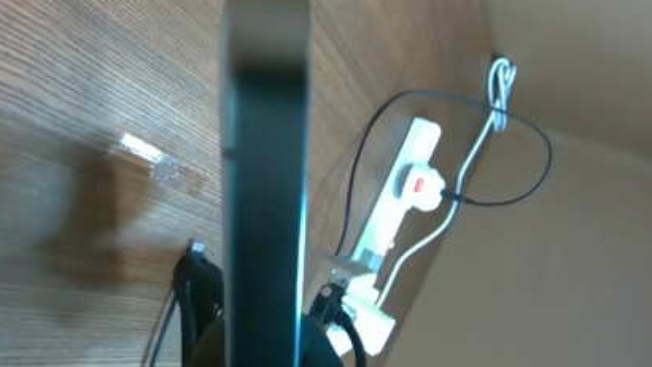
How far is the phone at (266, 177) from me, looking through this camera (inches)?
2.1

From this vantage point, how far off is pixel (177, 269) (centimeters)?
34.9

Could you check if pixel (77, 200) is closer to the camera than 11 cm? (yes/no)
no

